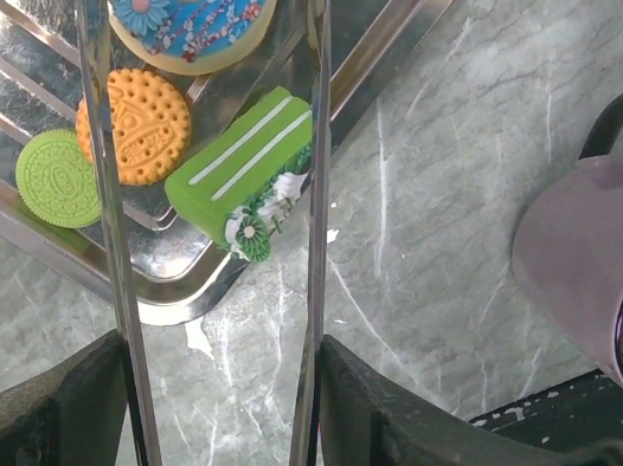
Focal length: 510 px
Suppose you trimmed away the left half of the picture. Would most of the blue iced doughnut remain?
no
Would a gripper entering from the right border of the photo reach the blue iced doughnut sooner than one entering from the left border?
no
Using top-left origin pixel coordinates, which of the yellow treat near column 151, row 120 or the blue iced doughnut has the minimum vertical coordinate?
the blue iced doughnut
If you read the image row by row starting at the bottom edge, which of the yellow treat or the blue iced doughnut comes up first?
the yellow treat
